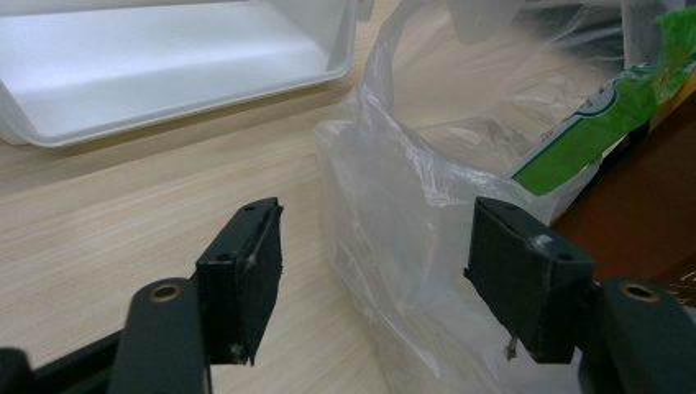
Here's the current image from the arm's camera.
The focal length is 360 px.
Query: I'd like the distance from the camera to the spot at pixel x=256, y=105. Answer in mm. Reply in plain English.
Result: 290 mm or so.
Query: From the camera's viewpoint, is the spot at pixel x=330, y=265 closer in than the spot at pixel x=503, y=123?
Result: yes
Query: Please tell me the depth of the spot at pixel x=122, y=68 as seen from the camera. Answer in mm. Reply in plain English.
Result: Depth: 281 mm.
